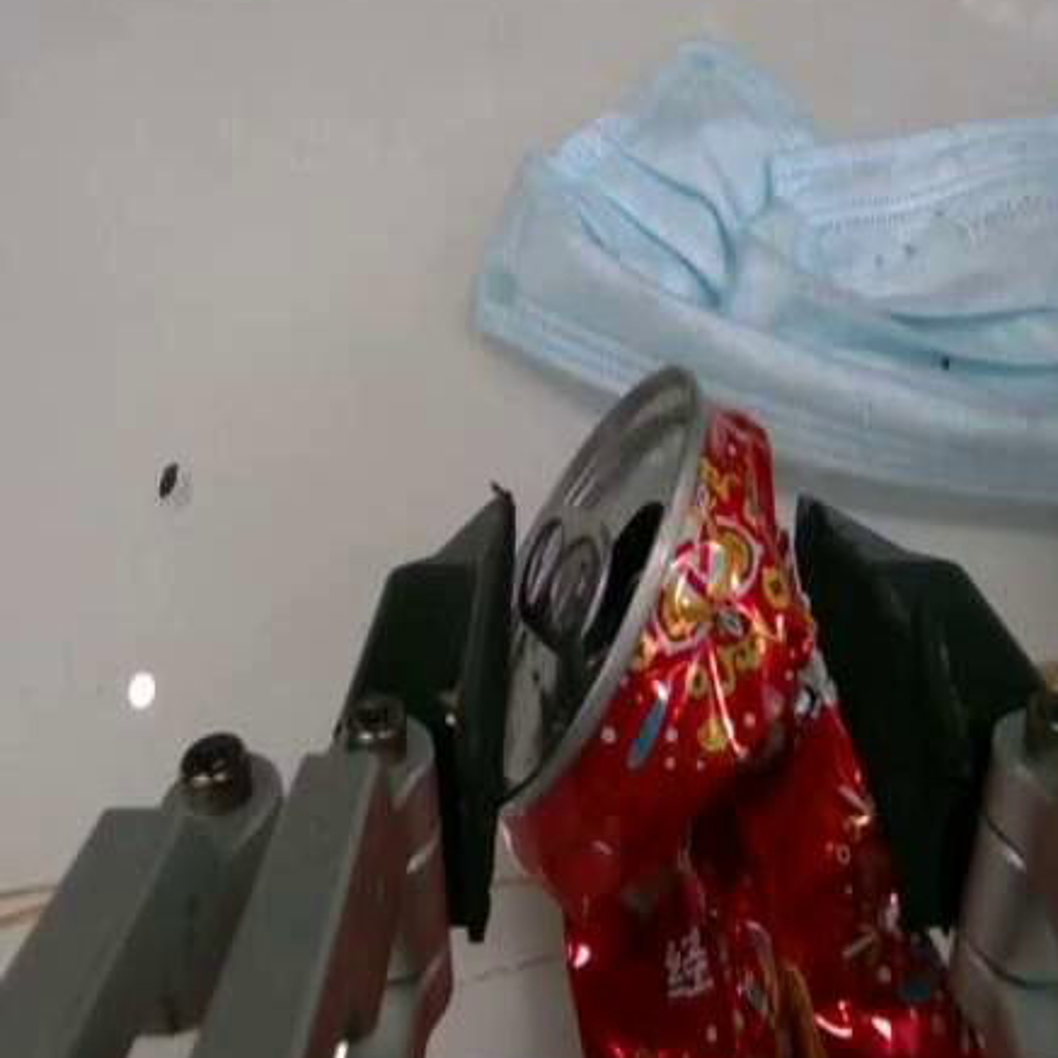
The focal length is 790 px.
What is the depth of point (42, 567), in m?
0.15
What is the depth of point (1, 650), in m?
0.14
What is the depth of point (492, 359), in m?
0.17
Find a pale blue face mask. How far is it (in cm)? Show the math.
Pixel: (938, 308)
Edge pixels: (867, 476), (935, 131)
Size in the image = √((935 − 867)² + (476 − 131)²) = 352 px
Real size ≈ 7.7 cm
Distance from the camera = focal length × real size ÷ size in the image = 790 × 7.7 ÷ 352 = 17.3 cm
